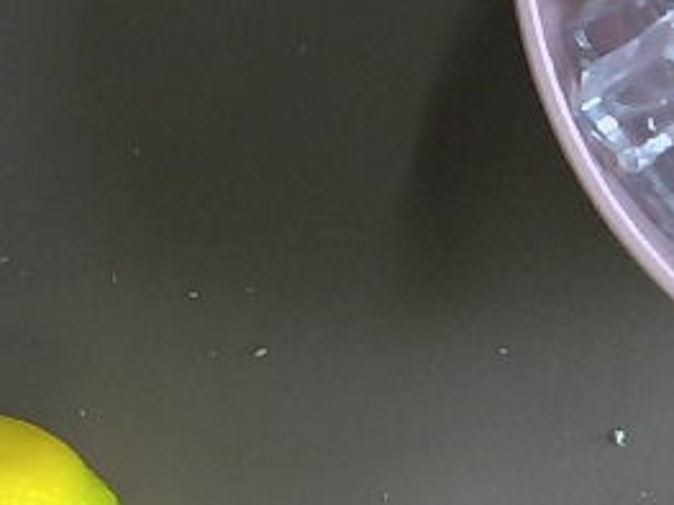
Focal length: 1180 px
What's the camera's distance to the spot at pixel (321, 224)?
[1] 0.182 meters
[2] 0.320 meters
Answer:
[2] 0.320 meters
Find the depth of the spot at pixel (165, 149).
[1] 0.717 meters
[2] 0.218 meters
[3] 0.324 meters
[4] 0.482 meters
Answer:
[3] 0.324 meters
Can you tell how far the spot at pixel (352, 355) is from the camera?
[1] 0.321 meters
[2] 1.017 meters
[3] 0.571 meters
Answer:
[1] 0.321 meters
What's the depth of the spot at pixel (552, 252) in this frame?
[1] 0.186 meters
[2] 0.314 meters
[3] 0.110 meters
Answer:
[2] 0.314 meters
